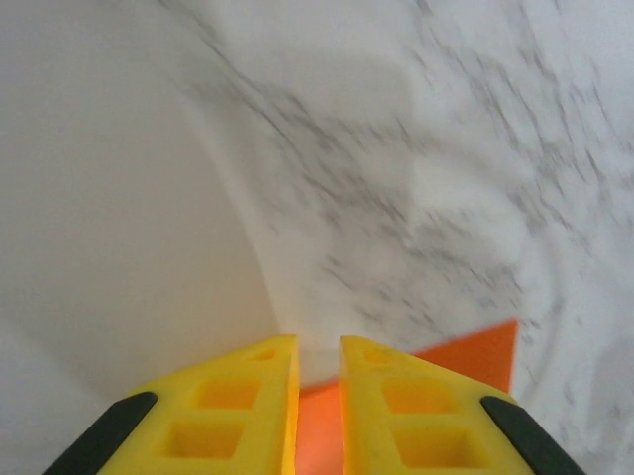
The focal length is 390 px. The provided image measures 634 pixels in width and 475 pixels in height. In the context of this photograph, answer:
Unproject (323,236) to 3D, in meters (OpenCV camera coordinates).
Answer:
(0.002, 0.000, 0.095)

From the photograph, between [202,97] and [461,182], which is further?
[461,182]

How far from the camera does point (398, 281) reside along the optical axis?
110 millimetres

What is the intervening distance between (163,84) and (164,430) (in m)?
0.059

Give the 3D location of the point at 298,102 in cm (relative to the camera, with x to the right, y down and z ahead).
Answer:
(-0.4, -3.0, 8.6)

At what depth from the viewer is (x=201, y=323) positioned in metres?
0.082

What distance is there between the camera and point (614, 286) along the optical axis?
18.4cm

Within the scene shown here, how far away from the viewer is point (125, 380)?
7.6 cm

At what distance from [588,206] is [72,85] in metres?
0.181

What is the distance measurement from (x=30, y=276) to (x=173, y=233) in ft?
0.081

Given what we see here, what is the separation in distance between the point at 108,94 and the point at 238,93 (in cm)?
2.4

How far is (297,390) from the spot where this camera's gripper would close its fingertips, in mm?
11

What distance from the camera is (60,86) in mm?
63

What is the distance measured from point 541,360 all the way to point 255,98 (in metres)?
0.155

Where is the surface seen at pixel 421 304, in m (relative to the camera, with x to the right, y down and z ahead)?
(0.032, 0.021, 0.116)

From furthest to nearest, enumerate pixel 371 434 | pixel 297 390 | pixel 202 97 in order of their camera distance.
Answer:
pixel 297 390
pixel 202 97
pixel 371 434

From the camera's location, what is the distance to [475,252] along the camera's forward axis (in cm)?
12.5

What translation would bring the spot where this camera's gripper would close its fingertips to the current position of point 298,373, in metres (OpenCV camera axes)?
(-0.005, 0.005, 0.001)

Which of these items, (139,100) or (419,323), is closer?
(139,100)

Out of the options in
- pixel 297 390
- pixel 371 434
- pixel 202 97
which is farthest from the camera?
pixel 297 390

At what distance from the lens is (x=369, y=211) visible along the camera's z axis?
3.96 inches

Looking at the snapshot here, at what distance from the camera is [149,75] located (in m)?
0.070

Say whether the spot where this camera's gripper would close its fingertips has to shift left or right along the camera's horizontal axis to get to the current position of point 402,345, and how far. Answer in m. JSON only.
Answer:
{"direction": "right", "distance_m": 0.025}

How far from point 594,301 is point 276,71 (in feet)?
0.581

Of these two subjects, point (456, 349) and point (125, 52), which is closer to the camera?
point (125, 52)

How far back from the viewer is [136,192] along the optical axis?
0.236 feet

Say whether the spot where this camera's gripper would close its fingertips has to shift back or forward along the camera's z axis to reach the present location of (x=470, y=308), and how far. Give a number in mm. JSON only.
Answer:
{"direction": "forward", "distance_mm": 33}
